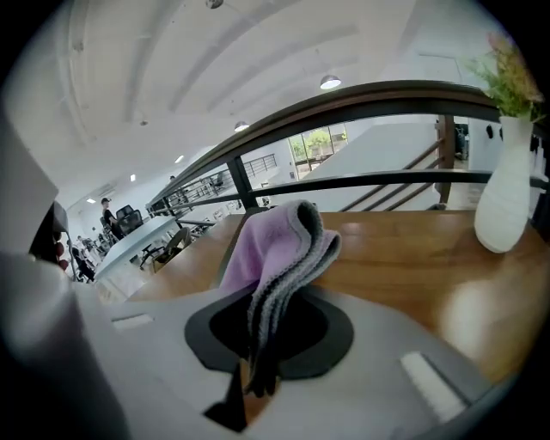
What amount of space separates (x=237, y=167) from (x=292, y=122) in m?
0.302

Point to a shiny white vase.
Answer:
(507, 189)

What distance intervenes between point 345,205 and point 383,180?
1.660 meters

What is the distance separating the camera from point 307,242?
0.075 metres

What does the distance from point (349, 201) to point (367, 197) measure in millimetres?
264

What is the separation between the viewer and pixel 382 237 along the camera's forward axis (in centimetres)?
22.2

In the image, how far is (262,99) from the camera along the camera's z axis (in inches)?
188.02

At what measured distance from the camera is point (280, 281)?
74mm

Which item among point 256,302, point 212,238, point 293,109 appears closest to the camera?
point 256,302

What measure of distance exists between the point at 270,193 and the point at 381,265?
0.454 meters

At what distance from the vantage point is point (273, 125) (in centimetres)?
36.6

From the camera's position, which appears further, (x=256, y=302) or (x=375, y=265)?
(x=375, y=265)

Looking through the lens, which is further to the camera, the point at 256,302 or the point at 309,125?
the point at 309,125

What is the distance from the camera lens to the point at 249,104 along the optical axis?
16.125ft

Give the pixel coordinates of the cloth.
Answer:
[275, 245]

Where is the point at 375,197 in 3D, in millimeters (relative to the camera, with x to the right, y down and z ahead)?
(1399, -299, 1508)

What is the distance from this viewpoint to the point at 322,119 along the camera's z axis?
0.986ft

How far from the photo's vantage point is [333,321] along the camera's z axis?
52 millimetres

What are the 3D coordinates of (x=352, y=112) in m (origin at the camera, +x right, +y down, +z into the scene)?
(0.210, -0.281, 0.254)
